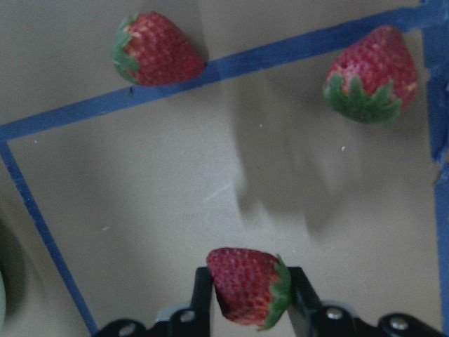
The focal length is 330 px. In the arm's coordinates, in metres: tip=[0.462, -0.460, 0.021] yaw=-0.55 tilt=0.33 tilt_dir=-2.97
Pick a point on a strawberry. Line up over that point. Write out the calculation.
Strawberry: pixel (245, 283)
Spot straight below the gripper: (250, 286)
Offset right in the picture ≈ 0.003 m
Offset up in the picture ≈ 0.023 m
Picture right, in the arm's axes = (cos(yaw), sin(yaw)) = (cos(-0.55), sin(-0.55)) = (0.853, -0.523)
Picture up, in the arm's axes = (-sin(yaw), cos(yaw)) = (0.523, 0.853)
Move = offset right × picture right + offset up × picture up = 0.003 × (0.853, -0.523) + 0.023 × (0.523, 0.853) = (0.015, 0.018) m
Target = tip + move = (0.462, -0.460) + (0.015, 0.018) = (0.477, -0.442) m
Length of the move = √(0.015² + 0.018²) = 0.023 m
Lined up before the move (within 0.02 m)? 0.023 ≥ 0.02, so no
